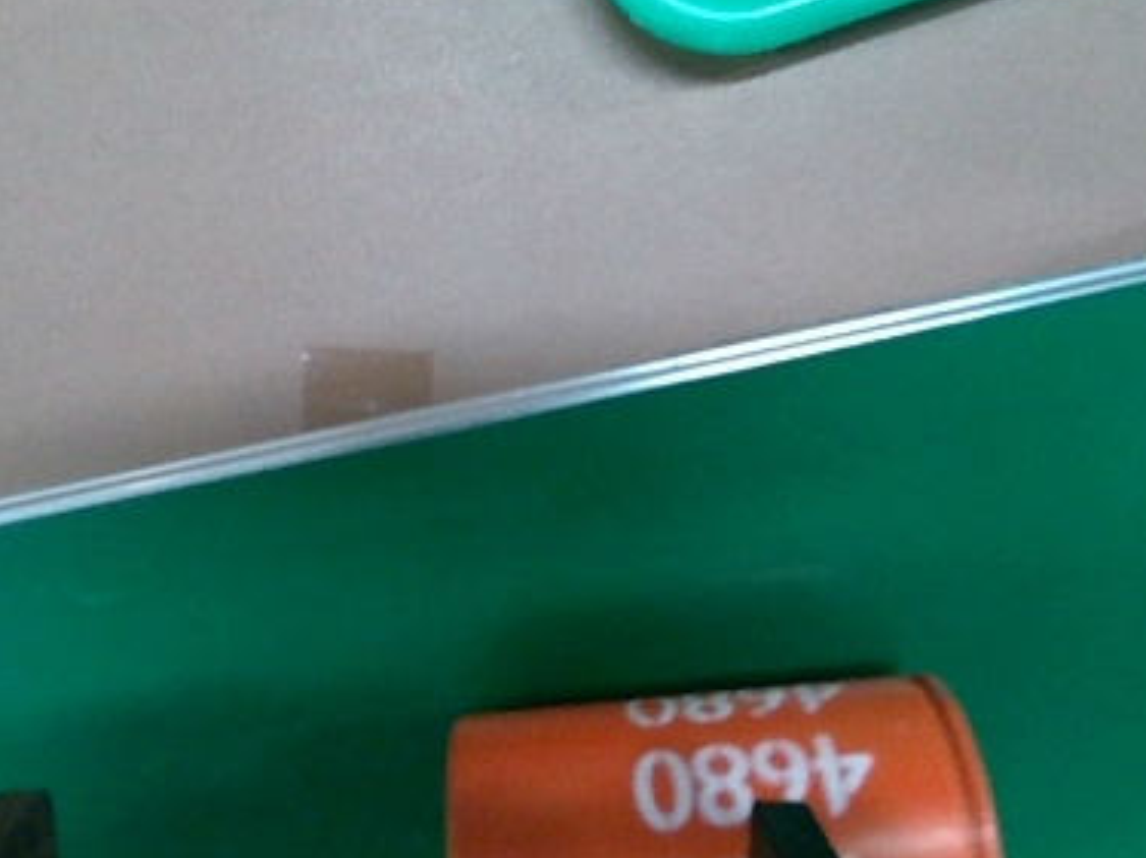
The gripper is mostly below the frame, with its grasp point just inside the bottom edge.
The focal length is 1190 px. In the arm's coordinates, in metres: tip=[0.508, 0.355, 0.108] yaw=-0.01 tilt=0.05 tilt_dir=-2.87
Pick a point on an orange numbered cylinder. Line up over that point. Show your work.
Orange numbered cylinder: pixel (594, 816)
Spot straight below the gripper: (439, 707)
Offset right in the picture ≈ 0.026 m
Offset up in the picture ≈ -0.005 m
Picture right, in the arm's axes = (cos(yaw), sin(yaw)) = (cos(-0.01), sin(-0.01)) = (1.000, -0.010)
Picture up, in the arm's axes = (-sin(yaw), cos(yaw)) = (0.010, 1.000)
Move = offset right × picture right + offset up × picture up = 0.026 × (1.000, -0.010) + (-0.005) × (0.010, 1.000) = (0.026, -0.005) m
New position = tip + move = (0.508, 0.355) + (0.026, -0.005) = (0.534, 0.350) m
Length of the move = √(0.026² + (-0.005)²) = 0.026 m
Lined up before moving (within 0.02 m)? 0.026 ≥ 0.02, so no
